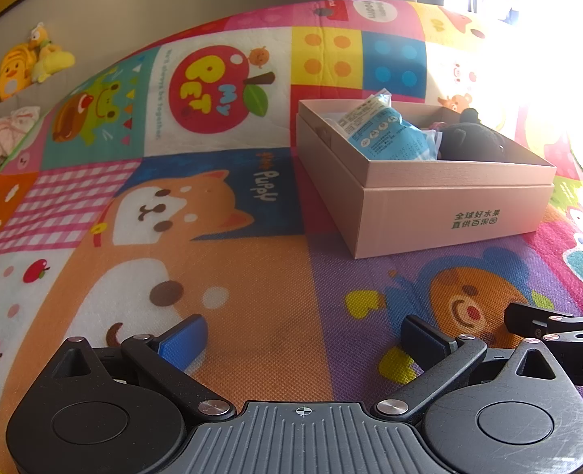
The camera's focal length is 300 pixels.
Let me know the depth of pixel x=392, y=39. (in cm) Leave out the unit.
35.9
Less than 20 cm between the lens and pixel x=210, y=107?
No
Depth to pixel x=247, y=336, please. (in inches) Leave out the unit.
6.0
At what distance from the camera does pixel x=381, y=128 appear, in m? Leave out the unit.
0.234
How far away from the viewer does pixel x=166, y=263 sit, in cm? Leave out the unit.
20.1
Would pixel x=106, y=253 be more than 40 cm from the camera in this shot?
No
